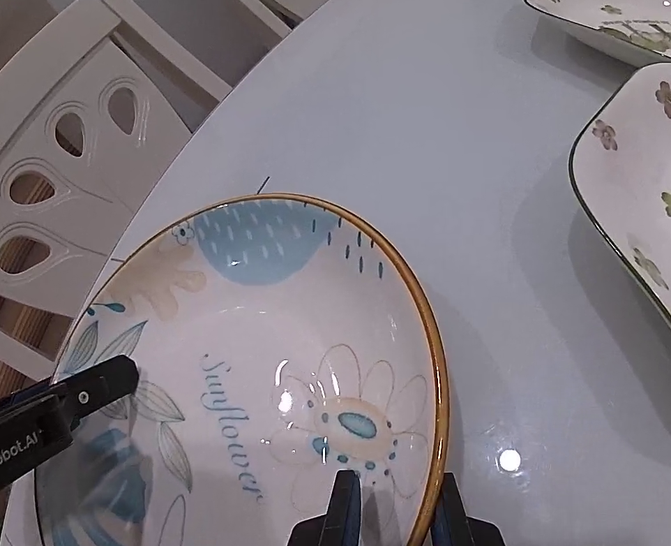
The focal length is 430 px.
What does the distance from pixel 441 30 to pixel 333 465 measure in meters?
0.303

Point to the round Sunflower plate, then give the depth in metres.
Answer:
(245, 412), 0.166 metres

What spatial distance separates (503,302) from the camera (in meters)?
0.146

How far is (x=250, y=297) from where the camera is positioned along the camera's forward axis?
0.190m

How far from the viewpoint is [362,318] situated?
0.509 ft

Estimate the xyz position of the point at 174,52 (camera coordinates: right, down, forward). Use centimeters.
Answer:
(-17.2, -24.1, 39.4)

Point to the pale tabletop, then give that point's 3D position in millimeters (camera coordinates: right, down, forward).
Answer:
[454,160], at (52, -53, 188)

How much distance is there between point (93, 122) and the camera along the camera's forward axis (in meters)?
0.355

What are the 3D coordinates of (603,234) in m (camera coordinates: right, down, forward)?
(0.074, -0.014, 0.104)

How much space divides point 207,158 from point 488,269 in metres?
0.218

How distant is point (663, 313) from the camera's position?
0.086 metres

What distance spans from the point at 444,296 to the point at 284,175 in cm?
12.0

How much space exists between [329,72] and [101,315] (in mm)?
220

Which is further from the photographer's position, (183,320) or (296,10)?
(296,10)

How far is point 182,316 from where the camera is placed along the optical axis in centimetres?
20.2

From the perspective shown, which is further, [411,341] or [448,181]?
[448,181]

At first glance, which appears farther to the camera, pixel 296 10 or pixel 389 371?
pixel 296 10

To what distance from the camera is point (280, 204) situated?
18.8 centimetres

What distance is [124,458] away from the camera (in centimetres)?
17.8
